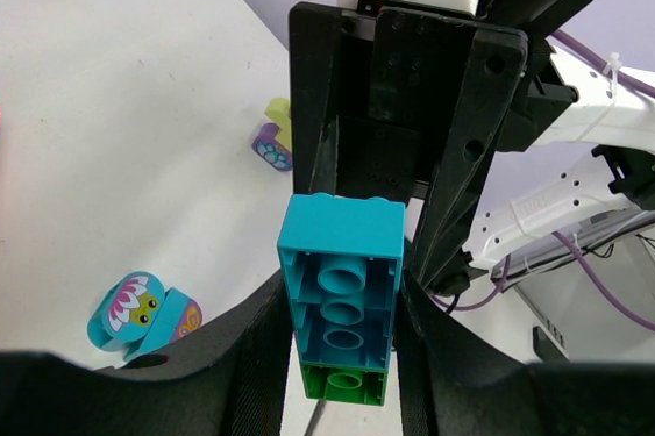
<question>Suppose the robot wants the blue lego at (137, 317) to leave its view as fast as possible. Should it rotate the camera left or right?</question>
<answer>right</answer>
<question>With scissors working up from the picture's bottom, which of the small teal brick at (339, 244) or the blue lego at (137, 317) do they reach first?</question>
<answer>the blue lego</answer>
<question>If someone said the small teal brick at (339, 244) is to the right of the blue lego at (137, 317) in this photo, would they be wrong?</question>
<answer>no</answer>
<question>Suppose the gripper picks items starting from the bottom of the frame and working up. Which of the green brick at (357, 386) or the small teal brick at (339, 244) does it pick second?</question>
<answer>the small teal brick</answer>
